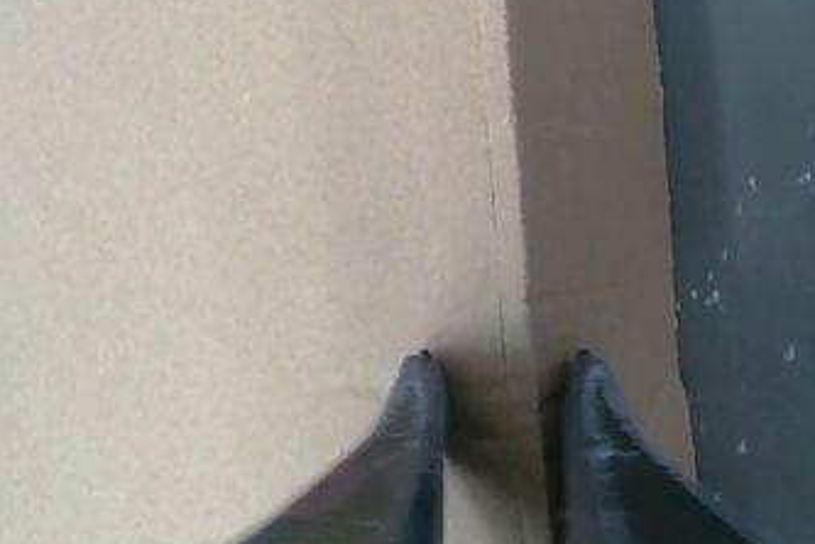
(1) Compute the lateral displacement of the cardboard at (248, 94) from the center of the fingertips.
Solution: 4.5 centimetres to the left
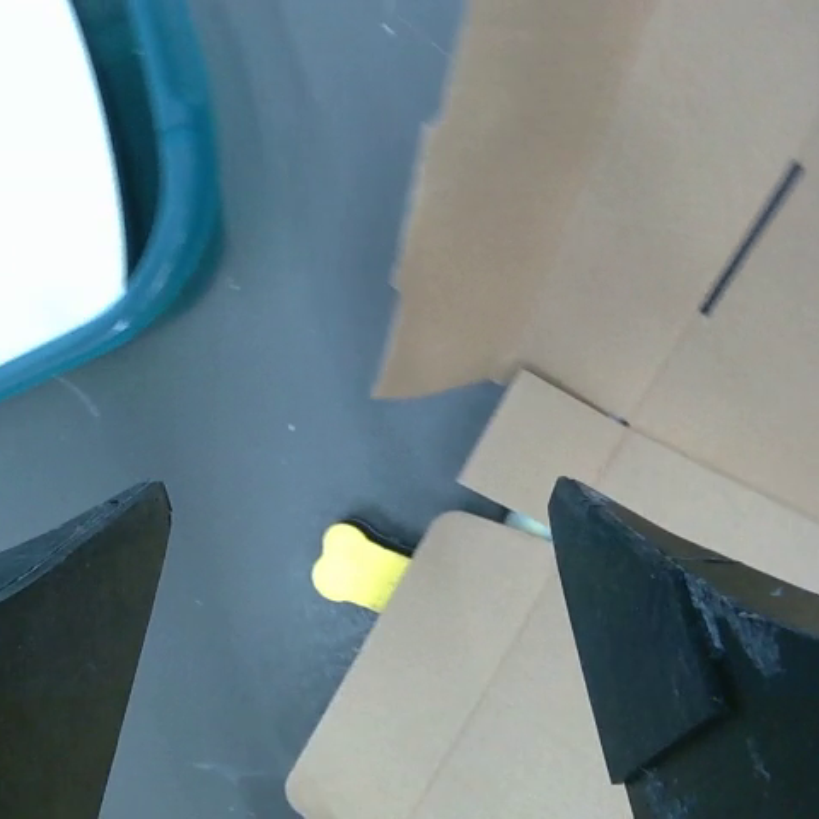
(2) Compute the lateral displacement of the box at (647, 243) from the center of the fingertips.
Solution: 12.8 centimetres to the right
